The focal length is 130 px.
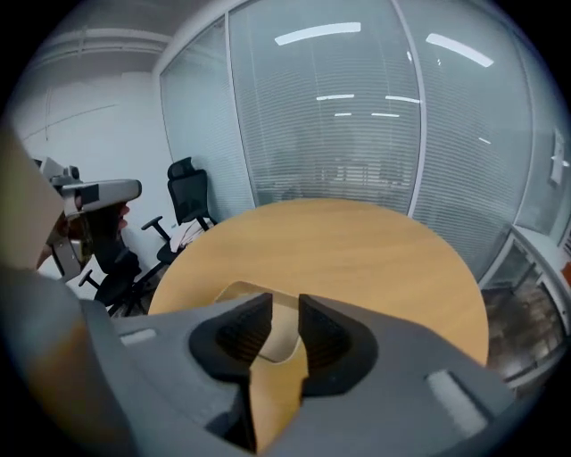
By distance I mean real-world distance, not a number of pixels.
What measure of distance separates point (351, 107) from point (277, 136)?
1.499 feet

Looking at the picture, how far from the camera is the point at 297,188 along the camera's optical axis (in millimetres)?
896

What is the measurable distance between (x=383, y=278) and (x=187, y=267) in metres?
0.57

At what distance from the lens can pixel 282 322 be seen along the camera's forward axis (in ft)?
0.74

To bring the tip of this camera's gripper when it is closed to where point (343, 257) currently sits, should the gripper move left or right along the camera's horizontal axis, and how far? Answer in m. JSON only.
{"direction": "right", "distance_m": 0.168}

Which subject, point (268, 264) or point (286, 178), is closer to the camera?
point (268, 264)

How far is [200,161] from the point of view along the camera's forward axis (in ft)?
3.58

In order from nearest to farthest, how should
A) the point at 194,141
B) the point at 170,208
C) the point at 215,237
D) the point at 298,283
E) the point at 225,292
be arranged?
the point at 225,292
the point at 298,283
the point at 215,237
the point at 194,141
the point at 170,208

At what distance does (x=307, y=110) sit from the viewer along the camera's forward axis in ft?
2.02

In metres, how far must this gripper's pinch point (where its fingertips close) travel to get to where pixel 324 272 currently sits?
0.25

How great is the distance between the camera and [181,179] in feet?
3.62

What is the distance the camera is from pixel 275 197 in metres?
1.00

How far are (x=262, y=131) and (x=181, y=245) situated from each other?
3.686 feet

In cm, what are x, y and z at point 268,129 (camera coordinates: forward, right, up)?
(75.7, -12.2, 62.5)

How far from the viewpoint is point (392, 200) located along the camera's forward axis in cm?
67.9

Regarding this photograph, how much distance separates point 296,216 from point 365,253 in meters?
0.34

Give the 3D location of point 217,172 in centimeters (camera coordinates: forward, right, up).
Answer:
(108.9, -62.8, 48.6)

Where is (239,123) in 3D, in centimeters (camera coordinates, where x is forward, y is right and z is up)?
(78.8, -33.5, 72.9)

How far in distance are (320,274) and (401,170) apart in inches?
29.13

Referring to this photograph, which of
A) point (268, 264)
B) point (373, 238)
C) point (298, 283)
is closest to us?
point (298, 283)

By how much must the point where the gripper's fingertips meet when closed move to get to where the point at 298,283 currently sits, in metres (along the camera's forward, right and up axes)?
(0.197, 0.034, -0.081)

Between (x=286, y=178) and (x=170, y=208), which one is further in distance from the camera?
(x=170, y=208)

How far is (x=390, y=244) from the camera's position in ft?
1.24

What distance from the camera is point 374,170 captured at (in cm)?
64.5

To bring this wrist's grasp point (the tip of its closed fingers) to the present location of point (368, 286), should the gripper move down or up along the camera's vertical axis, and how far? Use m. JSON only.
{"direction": "down", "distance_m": 0.084}

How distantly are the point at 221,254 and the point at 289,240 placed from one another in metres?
0.24

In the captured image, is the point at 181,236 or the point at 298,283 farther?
the point at 181,236
